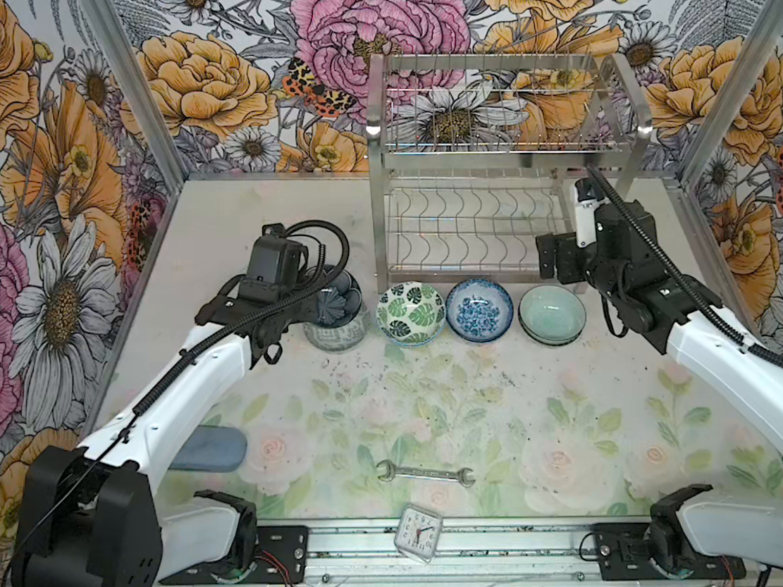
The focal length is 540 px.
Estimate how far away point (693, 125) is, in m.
1.19
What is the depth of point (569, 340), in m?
0.91
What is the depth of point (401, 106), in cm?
113.1
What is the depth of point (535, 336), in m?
0.90
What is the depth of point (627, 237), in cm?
60.6
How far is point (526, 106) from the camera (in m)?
1.13
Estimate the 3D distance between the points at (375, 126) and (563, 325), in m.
0.49
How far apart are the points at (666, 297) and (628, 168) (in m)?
0.27
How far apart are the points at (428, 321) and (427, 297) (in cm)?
4.4
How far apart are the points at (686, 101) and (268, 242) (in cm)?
93.5
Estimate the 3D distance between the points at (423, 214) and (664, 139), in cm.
58.8
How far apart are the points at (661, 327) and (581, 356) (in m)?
0.41
